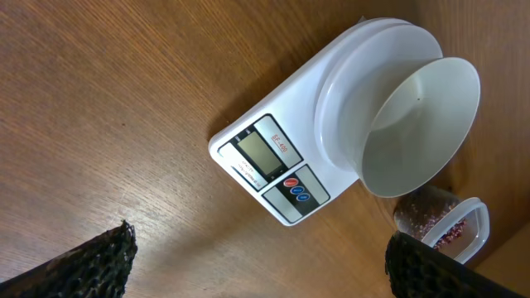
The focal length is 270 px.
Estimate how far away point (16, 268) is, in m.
0.222
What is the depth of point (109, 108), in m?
0.193
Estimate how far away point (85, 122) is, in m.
0.191
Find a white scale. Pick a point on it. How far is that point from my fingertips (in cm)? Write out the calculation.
Where the fingertips would meet: pixel (262, 244), depth ≈ 9.5 cm
White scale: pixel (277, 150), depth ≈ 24.5 cm
Ahead = object depth - fingertip depth = 24.5 - 9.5 = 15.0 cm
Right of the fingertips ≈ 1.1 cm
Down from the fingertips ≈ -3.3 cm
Straight-line distance = √(ahead² + right² + down²) = √(15.0² + 1.1² + (-3.3)²) = 15.4 cm
